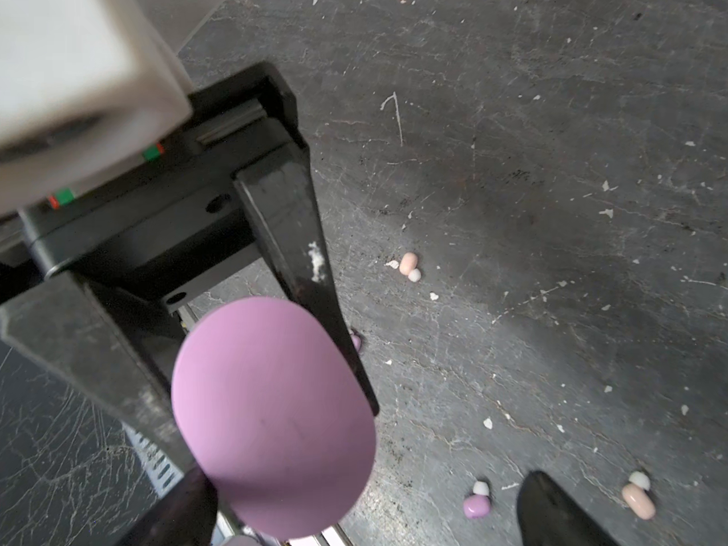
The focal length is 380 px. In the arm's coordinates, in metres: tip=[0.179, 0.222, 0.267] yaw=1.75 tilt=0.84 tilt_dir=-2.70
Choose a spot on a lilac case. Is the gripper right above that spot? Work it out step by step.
Lilac case: pixel (273, 417)
Going straight down, the gripper lands at: (374, 482)
Error right in the image ≈ -0.021 m
Error up in the image ≈ 0.015 m
Image right, in the arm's axes = (cos(yaw), sin(yaw)) = (cos(1.75), sin(1.75)) = (-0.178, 0.984)
Image up, in the arm's axes = (-sin(yaw), cos(yaw)) = (-0.984, -0.178)
Move = error right * image right + error up * image up = -0.021 * (-0.178, 0.984) + 0.015 * (-0.984, -0.178) = (-0.011, -0.023) m
Goal = tip + move = (0.179, 0.222) + (-0.011, -0.023) = (0.168, 0.199) m
Length of the move = sqrt((-0.011)^2 + (-0.023)^2) = 0.025 m
Lined up (within 0.02 m)? 0.025 >= 0.02, so no
